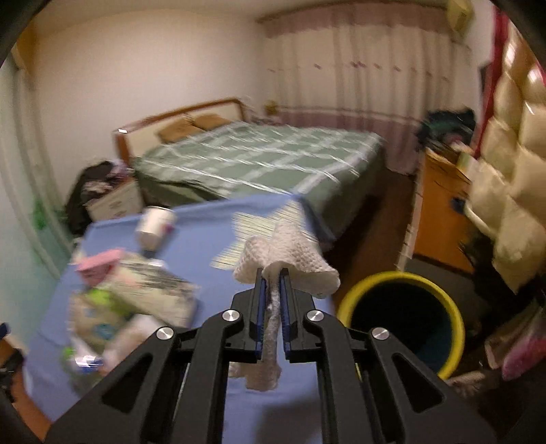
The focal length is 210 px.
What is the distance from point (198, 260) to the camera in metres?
0.369

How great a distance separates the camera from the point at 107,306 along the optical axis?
197mm

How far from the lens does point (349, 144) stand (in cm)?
156.1

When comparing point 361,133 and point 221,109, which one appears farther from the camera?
point 221,109

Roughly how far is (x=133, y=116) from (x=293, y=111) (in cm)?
240.9

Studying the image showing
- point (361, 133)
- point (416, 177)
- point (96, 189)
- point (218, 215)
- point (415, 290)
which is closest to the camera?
point (415, 290)

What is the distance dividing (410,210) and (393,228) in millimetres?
427

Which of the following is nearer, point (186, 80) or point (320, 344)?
point (320, 344)

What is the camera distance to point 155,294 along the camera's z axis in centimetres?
24.1

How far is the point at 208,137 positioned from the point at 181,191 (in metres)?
1.189

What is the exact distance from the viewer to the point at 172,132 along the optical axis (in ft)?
6.960

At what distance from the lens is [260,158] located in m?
1.426

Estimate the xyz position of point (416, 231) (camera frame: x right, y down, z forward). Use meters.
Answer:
(0.533, 0.028, 0.631)

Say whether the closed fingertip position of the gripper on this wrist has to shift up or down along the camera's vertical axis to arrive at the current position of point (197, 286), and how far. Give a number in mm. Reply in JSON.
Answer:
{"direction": "down", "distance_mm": 66}

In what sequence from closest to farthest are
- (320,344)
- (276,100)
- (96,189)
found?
(320,344) → (96,189) → (276,100)

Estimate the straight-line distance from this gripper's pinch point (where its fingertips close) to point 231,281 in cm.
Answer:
21.1

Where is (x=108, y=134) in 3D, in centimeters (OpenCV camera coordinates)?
(-183.0, -100.0, 167.4)

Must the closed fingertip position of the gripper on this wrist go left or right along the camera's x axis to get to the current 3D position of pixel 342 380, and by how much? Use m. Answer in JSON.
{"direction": "right", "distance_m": 0.019}

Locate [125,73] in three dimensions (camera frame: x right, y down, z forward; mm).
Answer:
(-1689, -1749, 1511)

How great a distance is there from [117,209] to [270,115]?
2.869 meters

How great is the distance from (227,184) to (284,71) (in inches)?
113.06

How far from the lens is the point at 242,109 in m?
2.937

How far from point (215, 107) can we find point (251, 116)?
759 mm

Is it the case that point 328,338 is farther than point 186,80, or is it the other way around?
point 186,80

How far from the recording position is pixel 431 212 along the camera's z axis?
69.8 centimetres

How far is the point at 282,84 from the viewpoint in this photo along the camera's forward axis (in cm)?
292.0

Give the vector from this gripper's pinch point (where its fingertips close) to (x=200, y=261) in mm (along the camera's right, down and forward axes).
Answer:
(-131, 34, 238)
